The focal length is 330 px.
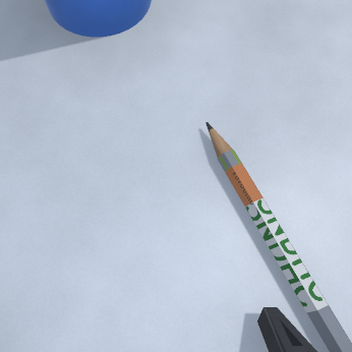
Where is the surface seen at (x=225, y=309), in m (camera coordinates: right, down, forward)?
(0.018, 0.051, 0.128)

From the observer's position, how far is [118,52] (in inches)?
6.63

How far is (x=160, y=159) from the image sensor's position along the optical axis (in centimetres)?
14.9

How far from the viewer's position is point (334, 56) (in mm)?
183

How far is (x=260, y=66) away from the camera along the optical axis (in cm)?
17.5

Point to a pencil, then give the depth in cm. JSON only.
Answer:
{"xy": [304, 285], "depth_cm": 12.8}

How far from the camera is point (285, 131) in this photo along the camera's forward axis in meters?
0.162

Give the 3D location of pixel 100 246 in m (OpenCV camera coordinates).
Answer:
(-0.031, 0.029, 0.130)

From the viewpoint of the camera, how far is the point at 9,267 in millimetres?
121

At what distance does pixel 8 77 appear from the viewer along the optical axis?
15.5 centimetres

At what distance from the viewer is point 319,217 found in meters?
0.148
